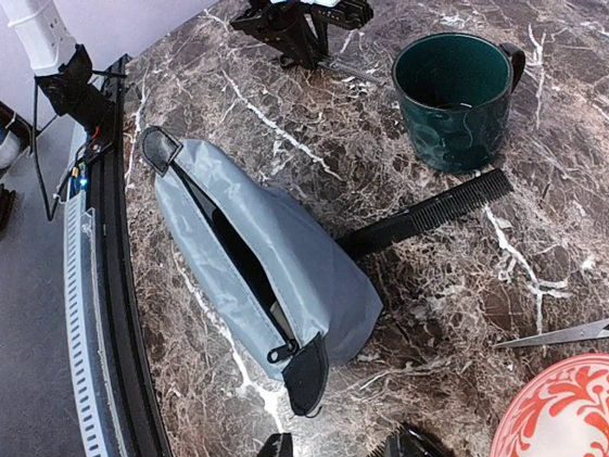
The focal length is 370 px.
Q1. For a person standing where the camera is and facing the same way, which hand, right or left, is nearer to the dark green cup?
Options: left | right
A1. right

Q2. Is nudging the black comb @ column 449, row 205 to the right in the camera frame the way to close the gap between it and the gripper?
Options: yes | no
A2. no

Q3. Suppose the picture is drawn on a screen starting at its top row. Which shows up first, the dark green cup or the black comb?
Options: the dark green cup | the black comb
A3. the dark green cup

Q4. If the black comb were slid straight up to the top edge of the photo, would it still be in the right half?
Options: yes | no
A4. yes

